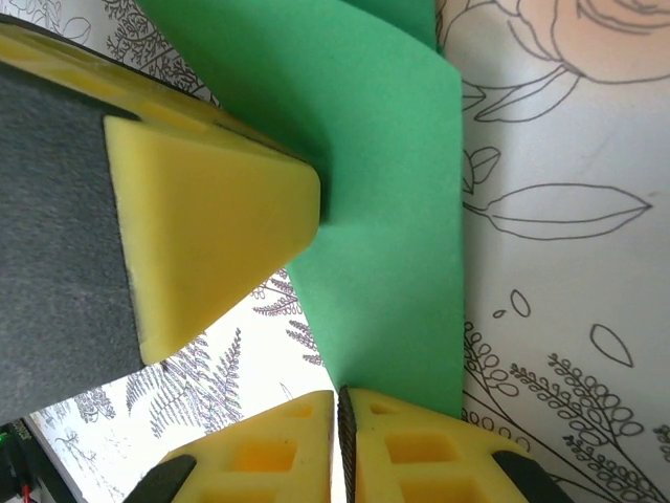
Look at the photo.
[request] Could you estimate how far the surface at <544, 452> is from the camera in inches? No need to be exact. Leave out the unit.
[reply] 3
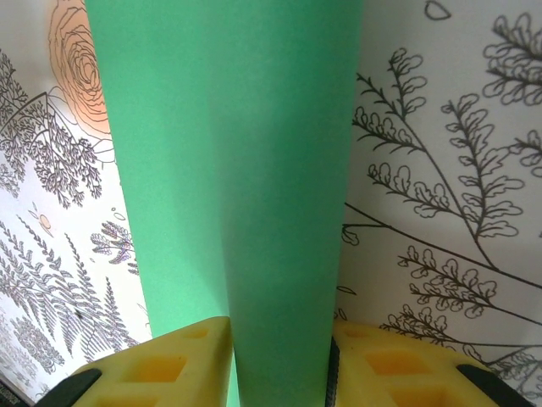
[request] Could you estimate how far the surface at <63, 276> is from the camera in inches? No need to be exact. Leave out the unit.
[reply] 7
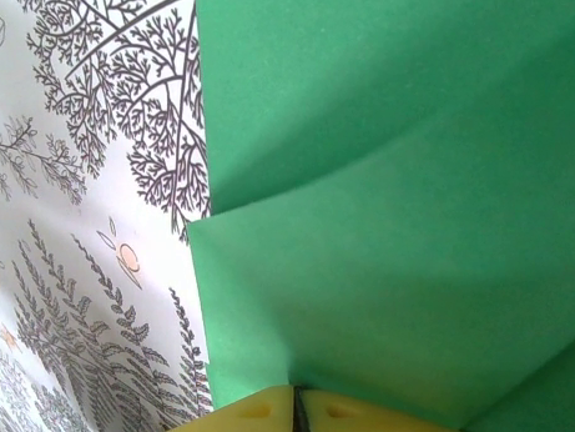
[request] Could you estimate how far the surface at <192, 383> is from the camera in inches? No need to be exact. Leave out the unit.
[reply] 5
